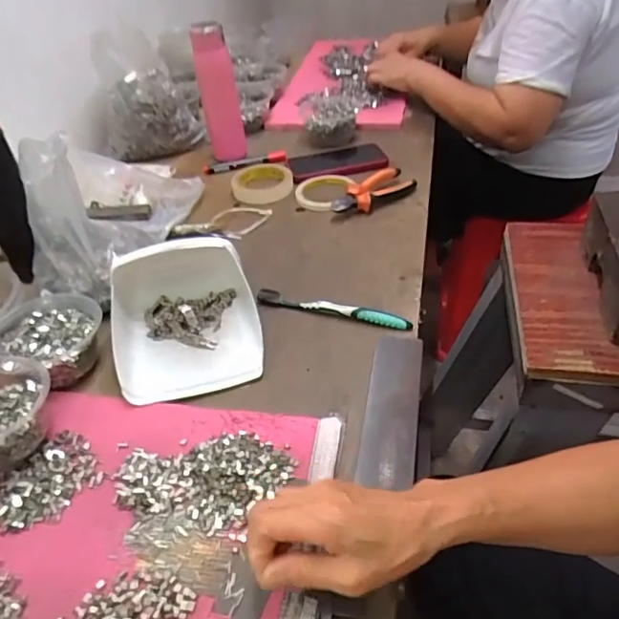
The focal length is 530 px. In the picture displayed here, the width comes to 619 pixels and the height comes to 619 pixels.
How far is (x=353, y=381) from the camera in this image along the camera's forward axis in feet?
1.774

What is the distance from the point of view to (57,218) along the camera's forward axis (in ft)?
2.000

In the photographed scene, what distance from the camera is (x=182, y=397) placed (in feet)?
1.753

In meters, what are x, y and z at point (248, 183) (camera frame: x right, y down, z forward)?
(-0.099, -0.205, 0.869)

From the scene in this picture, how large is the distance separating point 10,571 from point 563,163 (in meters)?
1.137

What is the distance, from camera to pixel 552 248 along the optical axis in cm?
74.5

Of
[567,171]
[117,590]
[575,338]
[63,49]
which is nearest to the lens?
[117,590]

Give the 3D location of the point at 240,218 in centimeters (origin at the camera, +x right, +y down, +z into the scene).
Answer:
(-10.3, -13.6, 79.3)

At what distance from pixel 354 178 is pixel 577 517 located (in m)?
0.614

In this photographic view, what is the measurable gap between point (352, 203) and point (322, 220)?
0.050 meters

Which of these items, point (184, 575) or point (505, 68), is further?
point (505, 68)

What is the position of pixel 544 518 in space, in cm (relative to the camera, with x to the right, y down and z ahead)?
(16.3, 14.4, 36.8)

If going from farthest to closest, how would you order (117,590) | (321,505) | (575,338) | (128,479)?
(575,338) > (128,479) > (117,590) > (321,505)

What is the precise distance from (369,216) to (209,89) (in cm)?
38.9

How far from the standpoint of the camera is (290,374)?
0.558m

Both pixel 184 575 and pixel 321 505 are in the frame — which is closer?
pixel 321 505

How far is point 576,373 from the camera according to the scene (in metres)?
0.579

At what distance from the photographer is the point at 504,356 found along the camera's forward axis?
3.094ft

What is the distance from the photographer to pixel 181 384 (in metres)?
0.544

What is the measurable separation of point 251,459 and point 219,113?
0.710 m

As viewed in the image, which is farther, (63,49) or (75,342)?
(63,49)

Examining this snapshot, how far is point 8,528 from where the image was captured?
1.427ft

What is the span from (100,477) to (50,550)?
0.067 m
